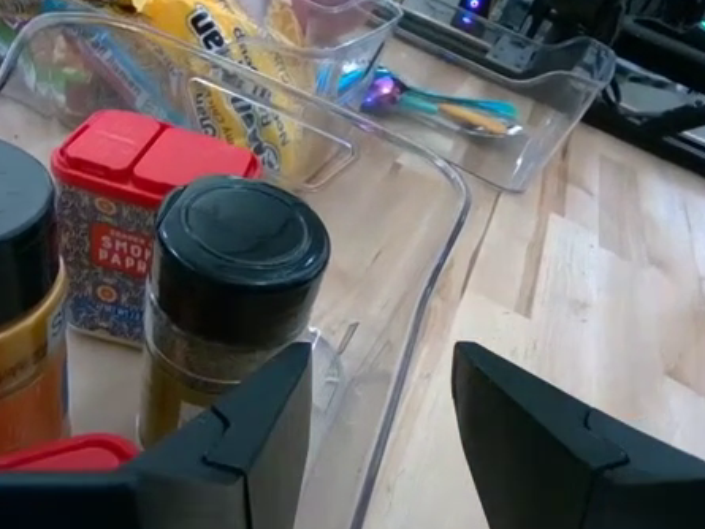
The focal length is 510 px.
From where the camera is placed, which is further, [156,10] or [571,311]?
[571,311]

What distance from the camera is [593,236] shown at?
1.387 feet

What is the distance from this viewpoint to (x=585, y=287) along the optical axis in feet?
1.182

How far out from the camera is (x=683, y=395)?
304mm

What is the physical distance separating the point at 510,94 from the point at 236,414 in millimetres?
654

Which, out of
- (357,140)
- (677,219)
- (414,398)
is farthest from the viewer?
(677,219)

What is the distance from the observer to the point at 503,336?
0.969 ft

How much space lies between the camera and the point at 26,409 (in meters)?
0.119

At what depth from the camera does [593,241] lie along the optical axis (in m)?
0.415

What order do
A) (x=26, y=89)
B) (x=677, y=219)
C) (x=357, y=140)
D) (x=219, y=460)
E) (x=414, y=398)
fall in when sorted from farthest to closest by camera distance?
(x=677, y=219)
(x=357, y=140)
(x=26, y=89)
(x=414, y=398)
(x=219, y=460)

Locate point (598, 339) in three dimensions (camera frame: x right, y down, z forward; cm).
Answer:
(15.2, 4.7, 32.0)

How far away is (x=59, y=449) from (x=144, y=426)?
66 millimetres

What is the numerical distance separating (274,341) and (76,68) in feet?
0.826

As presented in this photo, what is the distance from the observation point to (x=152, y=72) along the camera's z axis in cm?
27.7

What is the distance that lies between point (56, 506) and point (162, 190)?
0.485 feet

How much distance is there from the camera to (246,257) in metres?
0.121

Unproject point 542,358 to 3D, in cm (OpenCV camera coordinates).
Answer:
(10.7, 5.3, 29.1)

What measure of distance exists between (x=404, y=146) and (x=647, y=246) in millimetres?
223

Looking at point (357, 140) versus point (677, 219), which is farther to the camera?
point (677, 219)

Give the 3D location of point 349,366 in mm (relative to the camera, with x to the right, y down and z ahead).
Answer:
(-2, 49, 245)

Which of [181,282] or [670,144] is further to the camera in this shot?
[670,144]

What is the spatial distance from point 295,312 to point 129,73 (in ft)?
0.736

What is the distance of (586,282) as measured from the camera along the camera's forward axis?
367mm
